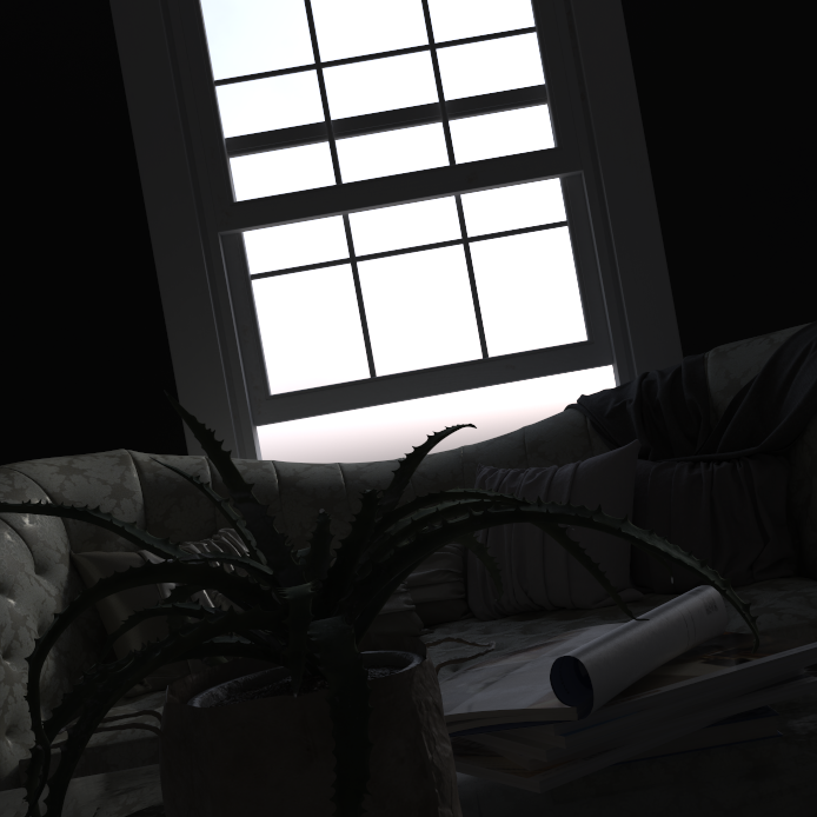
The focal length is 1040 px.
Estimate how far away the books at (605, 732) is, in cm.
109.3
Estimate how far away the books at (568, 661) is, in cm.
107.6
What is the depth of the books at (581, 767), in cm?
108.5
